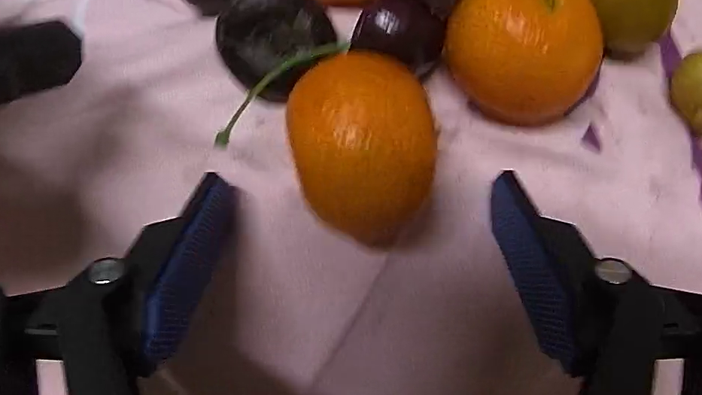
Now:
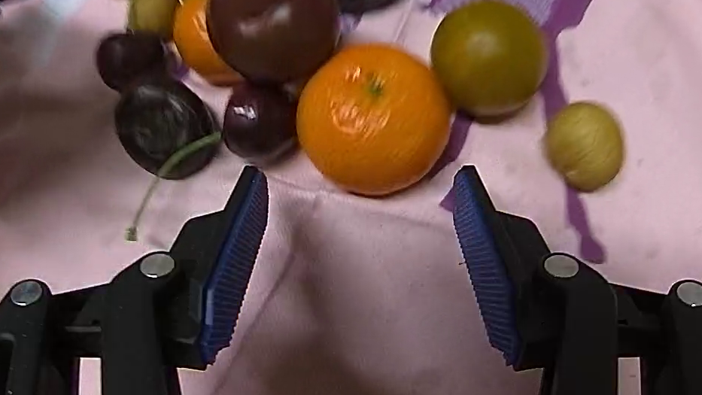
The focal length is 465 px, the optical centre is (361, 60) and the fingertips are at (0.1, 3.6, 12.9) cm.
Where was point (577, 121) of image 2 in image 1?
out of view
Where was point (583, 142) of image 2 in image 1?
out of view
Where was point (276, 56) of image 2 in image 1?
out of view
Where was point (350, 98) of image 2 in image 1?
[525, 9]
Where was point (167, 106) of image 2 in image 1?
[289, 13]
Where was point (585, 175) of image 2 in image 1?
out of view
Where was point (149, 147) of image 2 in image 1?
[260, 59]
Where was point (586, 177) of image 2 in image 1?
out of view
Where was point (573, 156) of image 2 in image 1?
out of view
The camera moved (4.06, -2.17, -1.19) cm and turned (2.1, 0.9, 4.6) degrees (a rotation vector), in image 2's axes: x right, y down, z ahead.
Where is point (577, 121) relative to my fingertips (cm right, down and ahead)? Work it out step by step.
Same point in image 1: out of view, so can't triangulate
Depth by eye ≈ 12.9 cm
Right of the camera ≈ 6.5 cm
Down from the camera ≈ 1.8 cm
From the fingertips = (right, down, depth) - fingertips = (6.5, 1.8, 12.9) - (0.1, 3.6, 12.9) = (6.4, -1.8, 0.0) cm
Would the fingertips close on that exact spot? no
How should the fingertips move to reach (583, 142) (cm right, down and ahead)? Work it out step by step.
Same point in image 1: out of view, so can't triangulate
Depth by eye ≈ 12.6 cm
Right of the camera ≈ 6.6 cm
Down from the camera ≈ 2.4 cm
From the fingertips = (right, down, depth) - fingertips = (6.6, 2.4, 12.6) - (0.1, 3.6, 12.9) = (6.5, -1.2, -0.3) cm
Would the fingertips close on that exact spot? no
